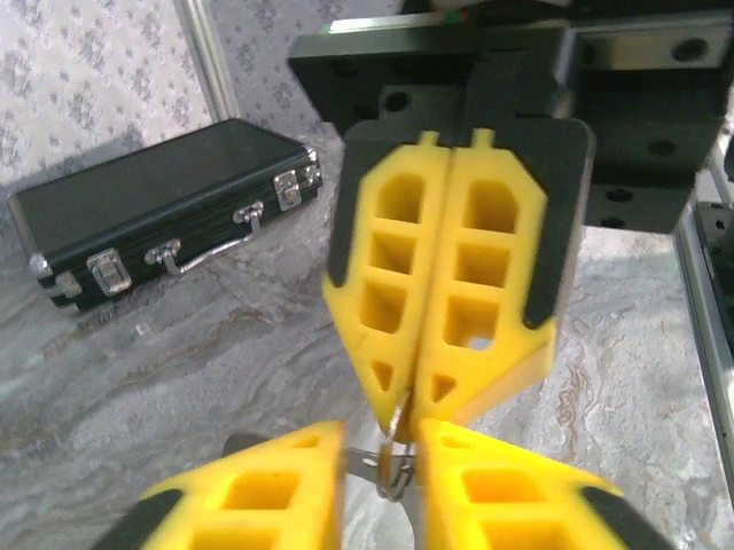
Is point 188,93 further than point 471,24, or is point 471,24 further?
point 188,93

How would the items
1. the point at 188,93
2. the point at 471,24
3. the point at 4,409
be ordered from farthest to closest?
1. the point at 188,93
2. the point at 4,409
3. the point at 471,24

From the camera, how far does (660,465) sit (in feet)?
0.854

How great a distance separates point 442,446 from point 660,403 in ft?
0.929

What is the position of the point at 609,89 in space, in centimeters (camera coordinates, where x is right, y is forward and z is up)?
(5.7, 10.8, 4.5)

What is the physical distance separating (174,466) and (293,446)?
0.859ft

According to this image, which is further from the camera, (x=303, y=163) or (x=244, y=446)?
(x=303, y=163)

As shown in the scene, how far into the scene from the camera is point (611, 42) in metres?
0.094

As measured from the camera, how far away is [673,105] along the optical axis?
0.102m

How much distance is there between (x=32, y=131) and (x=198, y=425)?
19.19 inches

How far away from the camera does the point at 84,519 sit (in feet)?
0.889

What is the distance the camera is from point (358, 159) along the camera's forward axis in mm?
103

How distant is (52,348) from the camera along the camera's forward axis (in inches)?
15.39

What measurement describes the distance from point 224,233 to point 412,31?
0.401 m

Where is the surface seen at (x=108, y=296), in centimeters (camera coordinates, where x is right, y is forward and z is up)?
(-25.0, 42.3, -1.9)

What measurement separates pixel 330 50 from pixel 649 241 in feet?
1.361

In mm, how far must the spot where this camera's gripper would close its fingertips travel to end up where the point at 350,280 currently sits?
36

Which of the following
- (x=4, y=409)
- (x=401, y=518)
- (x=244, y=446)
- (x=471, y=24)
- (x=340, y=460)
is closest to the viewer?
(x=340, y=460)

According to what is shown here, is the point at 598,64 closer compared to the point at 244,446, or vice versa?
the point at 598,64

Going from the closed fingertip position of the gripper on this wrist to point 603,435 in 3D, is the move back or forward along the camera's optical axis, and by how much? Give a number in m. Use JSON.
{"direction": "forward", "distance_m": 0.185}

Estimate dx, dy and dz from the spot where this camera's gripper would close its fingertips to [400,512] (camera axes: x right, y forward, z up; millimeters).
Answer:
(15, 163, -101)

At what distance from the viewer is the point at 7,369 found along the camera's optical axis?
1.238 feet

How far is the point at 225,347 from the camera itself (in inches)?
14.65

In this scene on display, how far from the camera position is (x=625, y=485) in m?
0.254

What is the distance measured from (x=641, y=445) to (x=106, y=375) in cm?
39.1

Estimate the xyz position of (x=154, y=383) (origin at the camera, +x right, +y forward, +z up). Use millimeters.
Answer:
(-171, 350, -84)

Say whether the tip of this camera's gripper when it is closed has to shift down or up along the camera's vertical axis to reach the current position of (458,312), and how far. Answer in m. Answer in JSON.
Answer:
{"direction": "up", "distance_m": 0.027}
